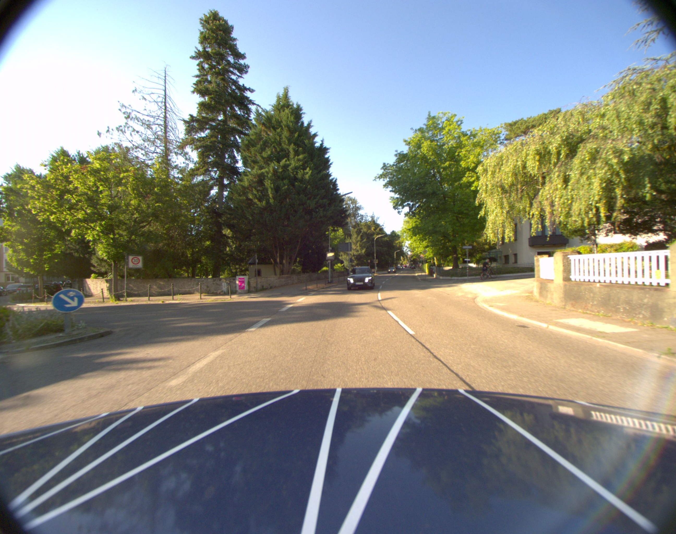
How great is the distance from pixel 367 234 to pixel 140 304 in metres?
63.0

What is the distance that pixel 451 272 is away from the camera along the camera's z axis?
28783mm

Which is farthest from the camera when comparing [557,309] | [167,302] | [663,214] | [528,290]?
[167,302]

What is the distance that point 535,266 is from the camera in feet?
33.8

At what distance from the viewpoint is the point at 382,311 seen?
9.23m

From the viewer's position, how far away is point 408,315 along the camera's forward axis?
843 cm

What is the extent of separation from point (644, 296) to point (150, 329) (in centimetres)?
1331

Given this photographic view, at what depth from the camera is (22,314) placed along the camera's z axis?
26.5 ft

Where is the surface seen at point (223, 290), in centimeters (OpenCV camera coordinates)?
(-847, 156, 1736)

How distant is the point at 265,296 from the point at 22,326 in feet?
33.7

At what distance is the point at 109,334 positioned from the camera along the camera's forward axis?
7081 mm

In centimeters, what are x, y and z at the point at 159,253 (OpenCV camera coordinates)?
(-1501, -136, 1977)

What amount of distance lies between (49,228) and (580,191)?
32.4 meters

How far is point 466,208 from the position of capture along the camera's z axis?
23486 mm

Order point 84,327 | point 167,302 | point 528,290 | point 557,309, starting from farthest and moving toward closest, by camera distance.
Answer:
point 167,302, point 528,290, point 84,327, point 557,309

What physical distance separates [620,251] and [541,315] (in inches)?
808

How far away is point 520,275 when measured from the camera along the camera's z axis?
21.4m

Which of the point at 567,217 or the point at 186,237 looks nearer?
the point at 567,217

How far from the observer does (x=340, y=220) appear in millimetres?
24359

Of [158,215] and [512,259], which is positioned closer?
[158,215]

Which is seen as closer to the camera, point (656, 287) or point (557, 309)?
point (656, 287)

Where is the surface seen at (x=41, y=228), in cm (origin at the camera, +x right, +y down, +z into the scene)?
(-2332, -326, 1858)

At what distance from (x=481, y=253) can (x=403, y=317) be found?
35858 mm
